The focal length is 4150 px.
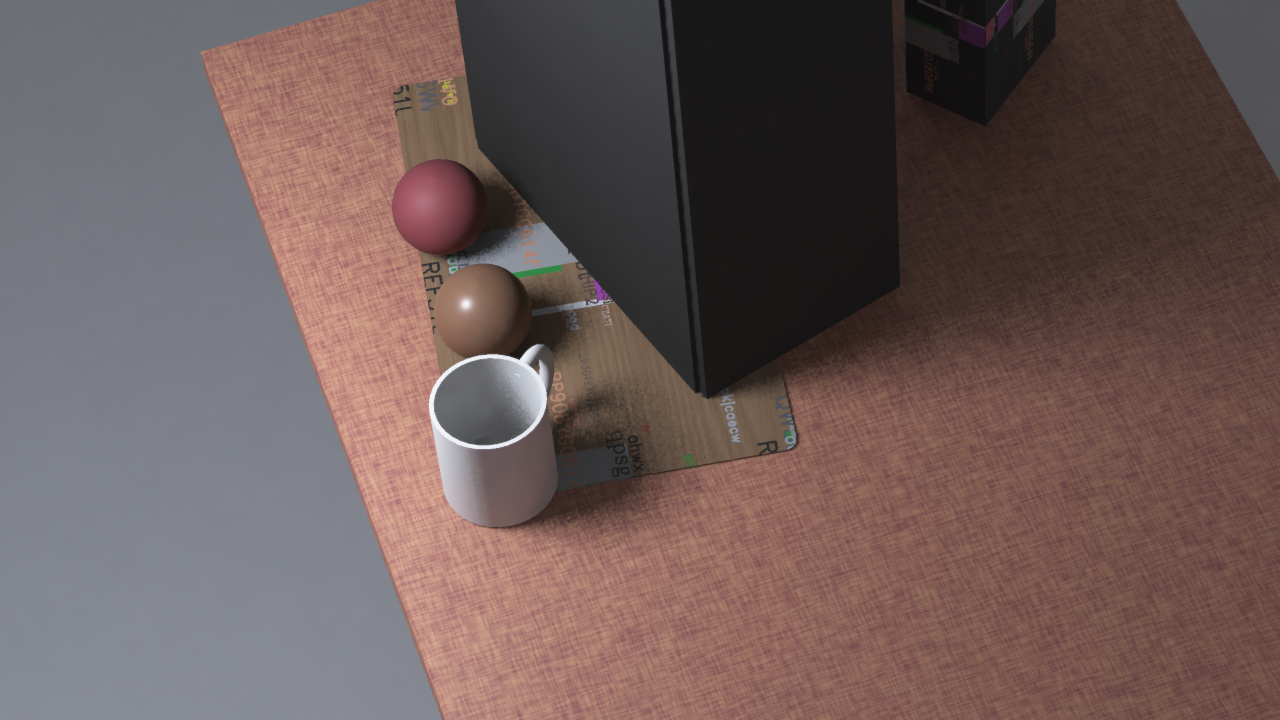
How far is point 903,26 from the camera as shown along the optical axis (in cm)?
300.1

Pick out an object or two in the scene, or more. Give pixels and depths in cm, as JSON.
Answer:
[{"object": "ball", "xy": [439, 207], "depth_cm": 284.8}]

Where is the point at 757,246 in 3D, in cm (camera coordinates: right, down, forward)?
(7.7, -7.4, 271.9)

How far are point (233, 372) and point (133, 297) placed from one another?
0.133 m

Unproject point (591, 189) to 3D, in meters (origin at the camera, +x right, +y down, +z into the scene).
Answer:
(-0.033, -0.114, 2.784)

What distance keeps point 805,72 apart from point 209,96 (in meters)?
1.389

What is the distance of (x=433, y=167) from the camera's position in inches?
112.65

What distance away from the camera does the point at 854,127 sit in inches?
106.04

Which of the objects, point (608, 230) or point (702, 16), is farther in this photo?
point (608, 230)

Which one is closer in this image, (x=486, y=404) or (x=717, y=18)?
(x=717, y=18)

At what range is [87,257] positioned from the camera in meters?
3.802

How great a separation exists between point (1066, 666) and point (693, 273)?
0.350 m

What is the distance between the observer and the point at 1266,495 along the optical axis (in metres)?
2.729

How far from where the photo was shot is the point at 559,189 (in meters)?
2.843

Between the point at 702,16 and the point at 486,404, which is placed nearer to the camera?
the point at 702,16

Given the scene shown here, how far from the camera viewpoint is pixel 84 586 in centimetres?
357.8

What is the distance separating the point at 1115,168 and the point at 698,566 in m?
0.439

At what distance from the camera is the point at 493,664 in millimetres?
2690
